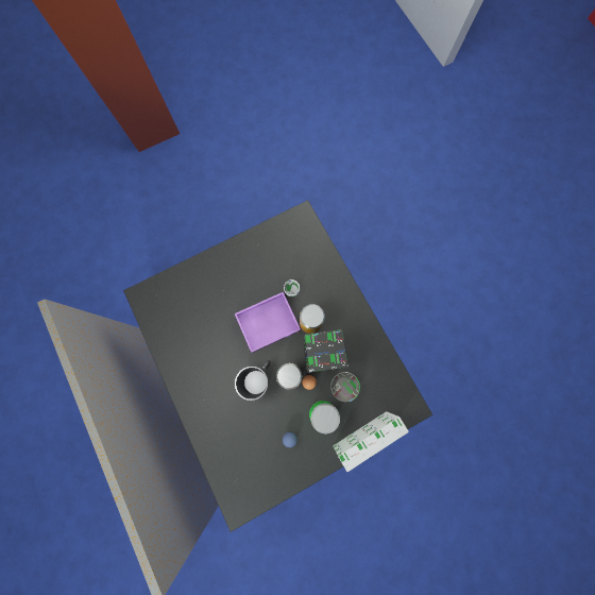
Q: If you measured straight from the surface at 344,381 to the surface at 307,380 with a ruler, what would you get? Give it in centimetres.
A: 11.2
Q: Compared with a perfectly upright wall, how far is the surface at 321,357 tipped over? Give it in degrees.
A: 90
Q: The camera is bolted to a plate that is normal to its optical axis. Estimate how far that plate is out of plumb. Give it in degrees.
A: 78
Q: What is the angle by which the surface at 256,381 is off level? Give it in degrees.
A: 0
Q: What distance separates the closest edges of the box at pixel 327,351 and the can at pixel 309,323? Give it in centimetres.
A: 2.1
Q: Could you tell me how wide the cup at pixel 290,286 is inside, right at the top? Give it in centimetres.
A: 4.4
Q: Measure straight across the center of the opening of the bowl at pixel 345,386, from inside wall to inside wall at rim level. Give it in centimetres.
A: 7.7
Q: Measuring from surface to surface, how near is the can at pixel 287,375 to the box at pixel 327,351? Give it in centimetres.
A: 1.7
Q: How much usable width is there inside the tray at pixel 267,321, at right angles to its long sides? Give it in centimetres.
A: 11.3
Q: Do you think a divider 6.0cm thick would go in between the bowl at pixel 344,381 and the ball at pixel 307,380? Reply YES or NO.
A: NO
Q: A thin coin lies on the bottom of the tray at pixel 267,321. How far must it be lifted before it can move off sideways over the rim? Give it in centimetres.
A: 2.2
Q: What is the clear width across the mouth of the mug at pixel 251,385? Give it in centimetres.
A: 8.0
